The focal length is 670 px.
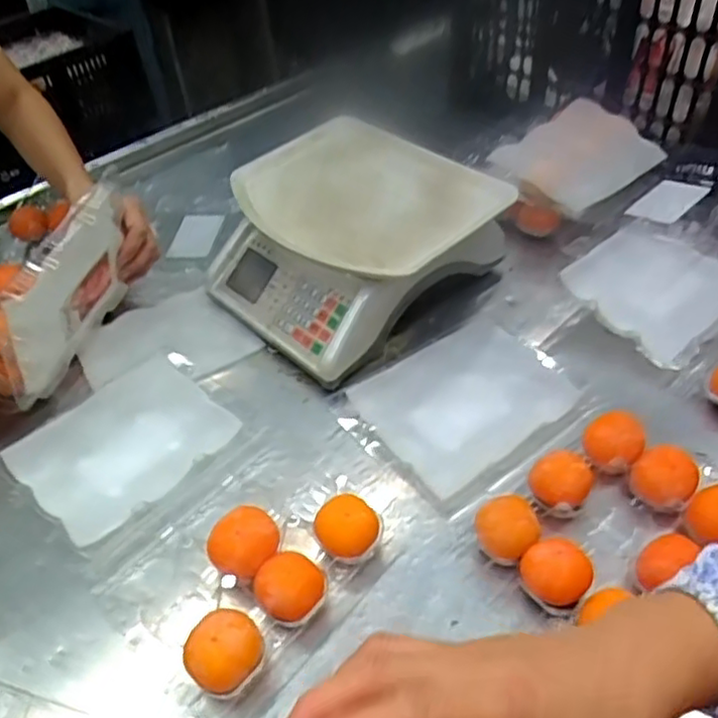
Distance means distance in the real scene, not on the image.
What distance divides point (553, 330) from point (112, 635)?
1.742 feet

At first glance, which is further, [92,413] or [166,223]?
[166,223]

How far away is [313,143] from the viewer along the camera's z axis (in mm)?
814

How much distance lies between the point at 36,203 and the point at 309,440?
2.058 ft

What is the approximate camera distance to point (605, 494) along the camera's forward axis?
60.2 cm

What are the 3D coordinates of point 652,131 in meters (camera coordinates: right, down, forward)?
(0.399, -0.308, 0.911)

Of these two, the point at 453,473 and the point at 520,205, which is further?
the point at 520,205

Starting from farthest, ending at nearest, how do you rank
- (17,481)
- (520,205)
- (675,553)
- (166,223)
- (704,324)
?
(166,223) → (520,205) → (704,324) → (17,481) → (675,553)

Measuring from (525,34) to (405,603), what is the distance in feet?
2.565

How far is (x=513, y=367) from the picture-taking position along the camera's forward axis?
708 millimetres

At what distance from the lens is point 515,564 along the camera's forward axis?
55.0cm

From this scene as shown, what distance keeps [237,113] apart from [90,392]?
2.132ft

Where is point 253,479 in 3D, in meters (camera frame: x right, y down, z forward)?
(-0.101, 0.115, 0.644)

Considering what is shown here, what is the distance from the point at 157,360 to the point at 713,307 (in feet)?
2.027

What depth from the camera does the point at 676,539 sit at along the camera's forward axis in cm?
53.2

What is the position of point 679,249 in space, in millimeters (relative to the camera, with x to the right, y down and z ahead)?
(370, -126, 776)

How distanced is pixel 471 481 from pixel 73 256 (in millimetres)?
439

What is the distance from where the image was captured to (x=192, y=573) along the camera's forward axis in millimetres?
558

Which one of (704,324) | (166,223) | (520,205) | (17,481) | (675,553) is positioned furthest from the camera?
(166,223)

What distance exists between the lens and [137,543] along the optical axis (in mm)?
597

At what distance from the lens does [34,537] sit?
0.600m

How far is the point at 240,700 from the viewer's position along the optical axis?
1.650 feet

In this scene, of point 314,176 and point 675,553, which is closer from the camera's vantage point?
point 675,553
